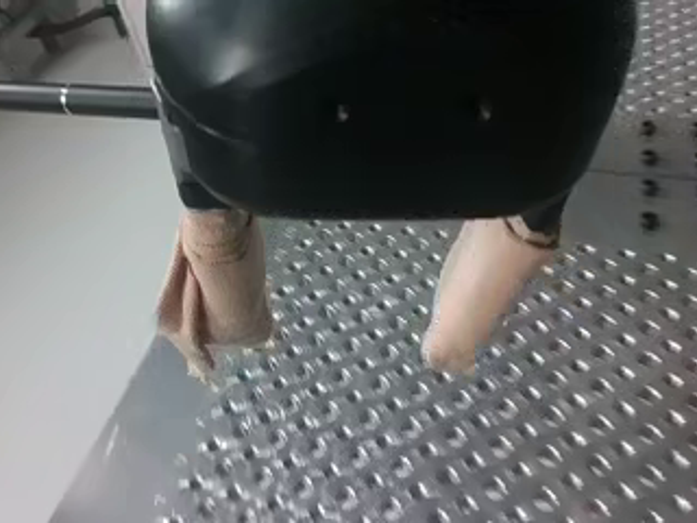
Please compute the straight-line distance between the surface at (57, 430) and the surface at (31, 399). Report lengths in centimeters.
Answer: 10.2 cm
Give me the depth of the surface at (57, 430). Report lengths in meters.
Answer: 1.162 m
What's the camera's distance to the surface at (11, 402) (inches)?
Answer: 48.0 in
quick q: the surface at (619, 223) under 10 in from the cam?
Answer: No
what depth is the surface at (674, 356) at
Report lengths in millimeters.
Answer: 325 mm
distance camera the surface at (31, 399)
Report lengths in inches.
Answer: 47.9 in
